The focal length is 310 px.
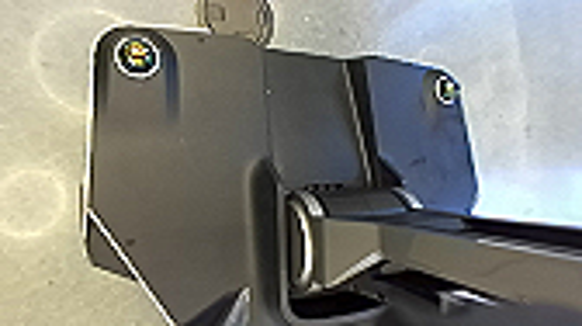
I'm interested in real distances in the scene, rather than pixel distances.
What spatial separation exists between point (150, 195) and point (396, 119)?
16.42 inches

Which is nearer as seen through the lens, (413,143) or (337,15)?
(413,143)

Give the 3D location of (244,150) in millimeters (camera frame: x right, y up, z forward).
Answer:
(-65, 17, 436)

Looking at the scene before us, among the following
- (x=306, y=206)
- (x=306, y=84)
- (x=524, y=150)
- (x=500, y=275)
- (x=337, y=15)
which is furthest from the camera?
(x=524, y=150)

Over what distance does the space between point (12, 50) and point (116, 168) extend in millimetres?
441

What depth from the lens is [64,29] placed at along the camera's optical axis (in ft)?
2.060

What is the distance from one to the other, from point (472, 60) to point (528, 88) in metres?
0.299

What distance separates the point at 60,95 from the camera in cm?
62.9

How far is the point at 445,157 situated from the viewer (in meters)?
0.590

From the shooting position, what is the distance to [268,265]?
401 millimetres

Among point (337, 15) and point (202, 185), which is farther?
point (337, 15)

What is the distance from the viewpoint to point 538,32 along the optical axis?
1.226 m

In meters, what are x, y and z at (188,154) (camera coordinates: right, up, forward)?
(-0.134, 0.011, 0.412)

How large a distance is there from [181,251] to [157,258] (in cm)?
2.8

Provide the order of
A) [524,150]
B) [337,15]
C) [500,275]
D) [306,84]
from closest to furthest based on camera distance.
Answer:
[500,275], [306,84], [337,15], [524,150]

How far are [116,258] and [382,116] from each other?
45.9cm

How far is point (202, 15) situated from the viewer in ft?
2.426

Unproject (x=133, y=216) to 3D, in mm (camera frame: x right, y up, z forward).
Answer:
(-189, -65, 378)

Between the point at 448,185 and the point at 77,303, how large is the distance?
0.758 meters

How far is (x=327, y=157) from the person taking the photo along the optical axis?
52.9cm

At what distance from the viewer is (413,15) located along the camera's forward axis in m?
1.001

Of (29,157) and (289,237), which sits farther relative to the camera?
(29,157)

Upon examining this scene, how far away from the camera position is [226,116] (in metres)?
0.438
